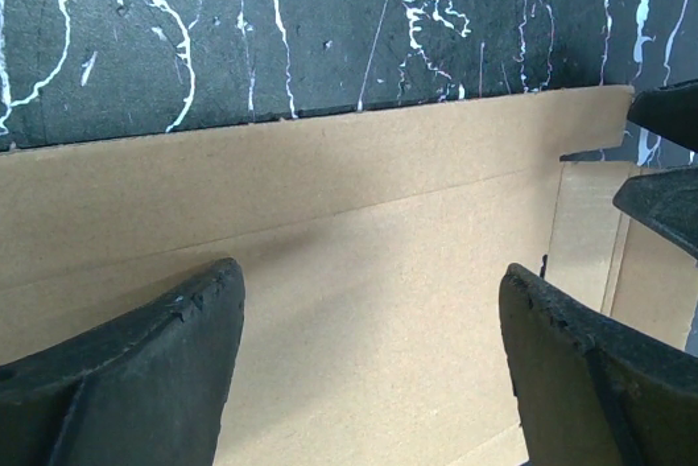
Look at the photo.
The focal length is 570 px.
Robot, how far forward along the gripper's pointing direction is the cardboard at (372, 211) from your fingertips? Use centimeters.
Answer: Approx. 2.8 cm.
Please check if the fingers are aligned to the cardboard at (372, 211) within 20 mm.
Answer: Yes.
